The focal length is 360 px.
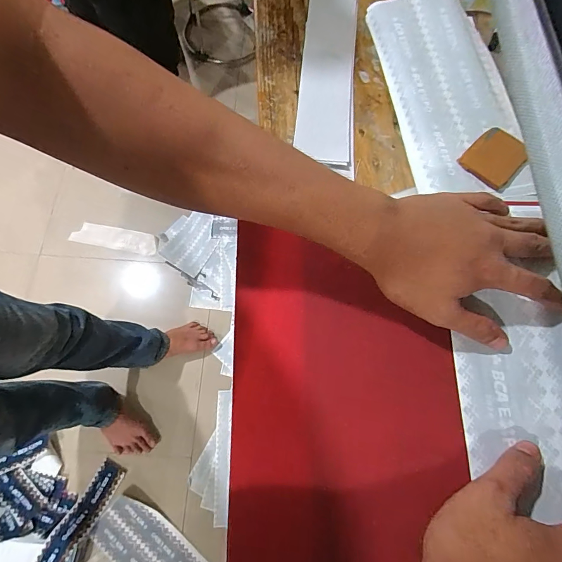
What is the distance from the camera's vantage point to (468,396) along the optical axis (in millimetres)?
291

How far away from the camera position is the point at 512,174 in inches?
18.14

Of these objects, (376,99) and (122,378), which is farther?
(122,378)

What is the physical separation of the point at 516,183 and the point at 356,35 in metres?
0.333

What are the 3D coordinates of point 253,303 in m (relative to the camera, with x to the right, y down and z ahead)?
(-0.024, 0.019, 0.309)

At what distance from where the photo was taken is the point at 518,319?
31.2 cm

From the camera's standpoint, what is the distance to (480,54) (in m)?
0.543

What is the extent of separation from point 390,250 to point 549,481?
21.5cm

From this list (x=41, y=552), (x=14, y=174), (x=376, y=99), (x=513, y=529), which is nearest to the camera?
(x=513, y=529)

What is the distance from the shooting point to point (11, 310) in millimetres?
594

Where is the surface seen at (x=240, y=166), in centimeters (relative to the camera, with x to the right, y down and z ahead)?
(-2.7, -7.8, 24.4)

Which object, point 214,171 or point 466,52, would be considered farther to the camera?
point 466,52

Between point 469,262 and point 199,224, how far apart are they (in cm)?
107.8

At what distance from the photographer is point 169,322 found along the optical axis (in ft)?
3.803

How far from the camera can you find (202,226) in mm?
1242

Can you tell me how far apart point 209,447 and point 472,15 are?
3.756ft

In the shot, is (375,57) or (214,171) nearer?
(214,171)

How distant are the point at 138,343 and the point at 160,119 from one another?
87.0 cm

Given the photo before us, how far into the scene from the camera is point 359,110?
0.522 m

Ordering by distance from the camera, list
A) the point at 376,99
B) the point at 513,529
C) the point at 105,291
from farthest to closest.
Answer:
the point at 105,291
the point at 376,99
the point at 513,529

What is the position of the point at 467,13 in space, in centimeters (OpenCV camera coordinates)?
(30.2, -43.3, 57.8)

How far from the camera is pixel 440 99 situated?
510mm

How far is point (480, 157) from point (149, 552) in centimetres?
118.2
